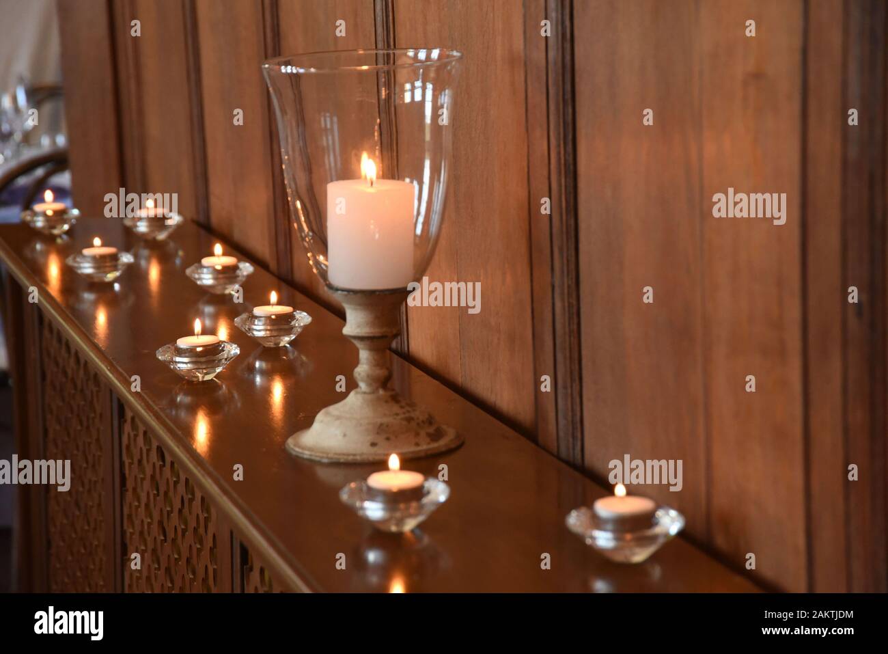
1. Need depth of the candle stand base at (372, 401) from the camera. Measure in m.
Approximately 1.29 m.
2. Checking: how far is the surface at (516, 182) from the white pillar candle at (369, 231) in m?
Approximately 0.18 m.
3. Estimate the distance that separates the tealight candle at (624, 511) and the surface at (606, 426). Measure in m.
Approximately 0.19 m.
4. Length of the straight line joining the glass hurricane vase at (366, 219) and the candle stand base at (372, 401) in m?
Approximately 0.15 m.
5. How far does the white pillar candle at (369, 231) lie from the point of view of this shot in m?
Approximately 1.24 m.
